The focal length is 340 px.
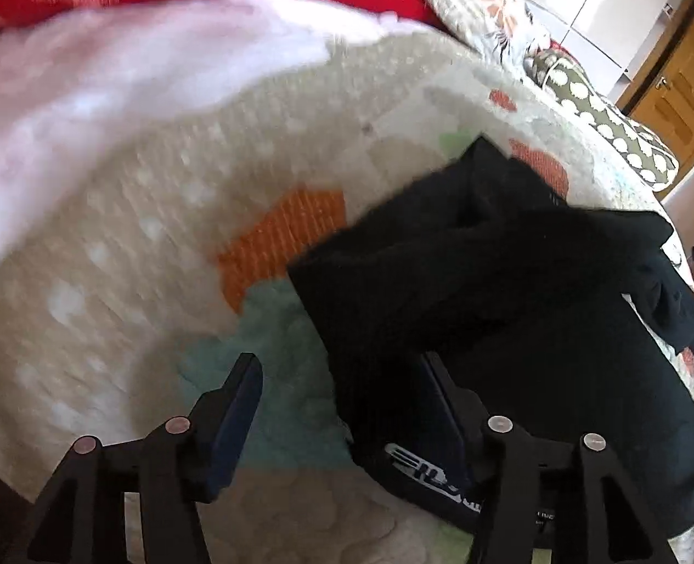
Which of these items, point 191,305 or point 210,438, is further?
point 191,305

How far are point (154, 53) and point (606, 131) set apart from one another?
92.3 cm

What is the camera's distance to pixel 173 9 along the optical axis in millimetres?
409

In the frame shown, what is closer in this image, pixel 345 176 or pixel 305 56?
pixel 345 176

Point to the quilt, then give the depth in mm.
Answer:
(125, 249), 187 mm

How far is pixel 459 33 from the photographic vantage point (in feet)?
1.781

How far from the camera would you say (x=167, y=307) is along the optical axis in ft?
0.585

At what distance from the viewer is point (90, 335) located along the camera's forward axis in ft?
0.510

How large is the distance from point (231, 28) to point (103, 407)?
0.514 m

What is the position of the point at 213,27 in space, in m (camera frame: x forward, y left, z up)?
(0.387, 0.198, 0.384)

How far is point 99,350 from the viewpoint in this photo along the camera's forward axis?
0.153 m

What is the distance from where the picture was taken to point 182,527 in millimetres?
46

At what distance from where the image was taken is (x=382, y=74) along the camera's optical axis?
389mm

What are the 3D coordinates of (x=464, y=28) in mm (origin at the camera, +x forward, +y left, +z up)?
(533, -244, 512)

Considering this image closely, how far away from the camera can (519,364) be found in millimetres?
167

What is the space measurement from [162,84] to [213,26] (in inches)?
7.92

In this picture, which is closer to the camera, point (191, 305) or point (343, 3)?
point (191, 305)

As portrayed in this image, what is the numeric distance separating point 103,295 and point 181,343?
0.061m
